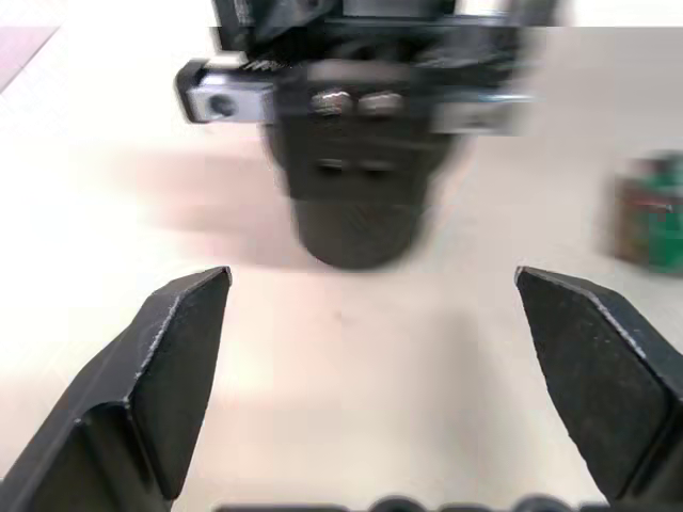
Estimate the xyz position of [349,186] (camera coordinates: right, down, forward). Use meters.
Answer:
(0.003, -0.015, 0.092)

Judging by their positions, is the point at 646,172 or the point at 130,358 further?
the point at 646,172

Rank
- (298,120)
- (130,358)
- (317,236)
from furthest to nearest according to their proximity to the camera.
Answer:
(317,236)
(298,120)
(130,358)

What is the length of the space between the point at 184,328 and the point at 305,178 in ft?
0.130

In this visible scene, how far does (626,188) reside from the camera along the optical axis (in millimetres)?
154

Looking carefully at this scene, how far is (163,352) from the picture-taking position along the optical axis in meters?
0.065

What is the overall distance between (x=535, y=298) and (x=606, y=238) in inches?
2.78

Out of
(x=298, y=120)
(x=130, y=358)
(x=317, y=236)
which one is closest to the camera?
(x=130, y=358)

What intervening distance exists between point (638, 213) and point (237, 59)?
0.140m

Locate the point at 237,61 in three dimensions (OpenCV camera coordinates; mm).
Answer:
(-21, -40, 89)

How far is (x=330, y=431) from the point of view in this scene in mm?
107

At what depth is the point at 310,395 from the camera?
4.42 inches

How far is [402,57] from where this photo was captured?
0.092 metres

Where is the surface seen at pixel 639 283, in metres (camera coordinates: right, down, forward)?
(0.096, 0.010, 0.131)

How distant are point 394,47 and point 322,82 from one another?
0.91 inches

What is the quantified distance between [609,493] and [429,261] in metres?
0.082

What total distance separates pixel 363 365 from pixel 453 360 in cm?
2.5

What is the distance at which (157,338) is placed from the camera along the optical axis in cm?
6.5

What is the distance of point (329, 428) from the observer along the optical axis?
0.107m

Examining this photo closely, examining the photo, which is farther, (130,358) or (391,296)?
(391,296)

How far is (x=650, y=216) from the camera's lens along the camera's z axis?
0.140 metres

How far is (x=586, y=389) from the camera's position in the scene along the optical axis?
7.4 centimetres

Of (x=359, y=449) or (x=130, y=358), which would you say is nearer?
(x=130, y=358)
